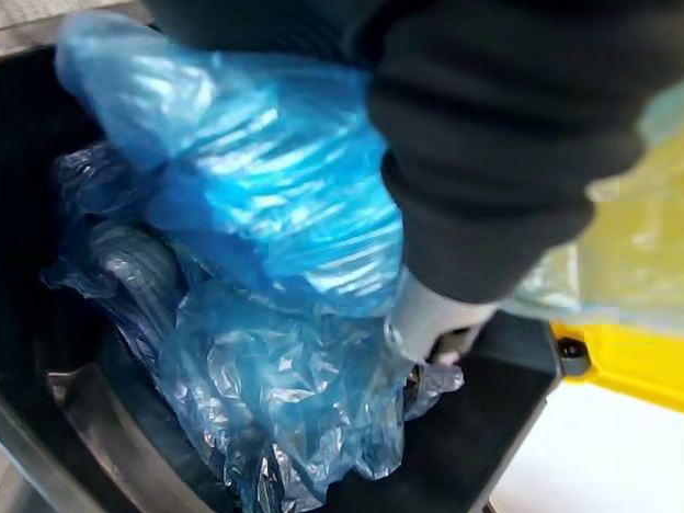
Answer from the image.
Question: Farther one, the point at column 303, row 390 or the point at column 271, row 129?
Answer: point at column 303, row 390

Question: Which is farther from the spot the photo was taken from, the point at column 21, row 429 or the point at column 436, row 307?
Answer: point at column 21, row 429

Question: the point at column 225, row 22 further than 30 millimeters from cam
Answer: Yes

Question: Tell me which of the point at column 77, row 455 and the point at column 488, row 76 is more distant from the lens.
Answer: point at column 77, row 455

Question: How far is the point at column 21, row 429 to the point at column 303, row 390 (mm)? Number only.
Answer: 105

